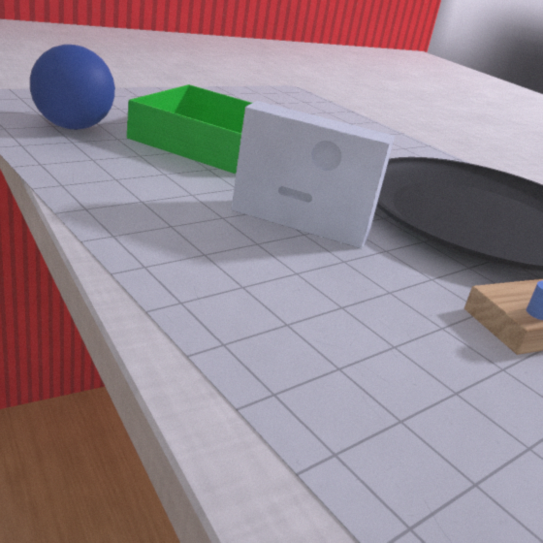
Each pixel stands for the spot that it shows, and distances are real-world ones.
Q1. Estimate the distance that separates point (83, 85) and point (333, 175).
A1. 0.22 m

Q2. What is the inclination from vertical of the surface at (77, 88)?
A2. 14 degrees

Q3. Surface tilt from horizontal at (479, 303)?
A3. 90 degrees

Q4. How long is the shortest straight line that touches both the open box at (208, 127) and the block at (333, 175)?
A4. 0.05 m

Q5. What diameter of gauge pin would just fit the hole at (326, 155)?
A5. 0.02 m

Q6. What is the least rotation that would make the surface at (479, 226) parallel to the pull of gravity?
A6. 90 degrees

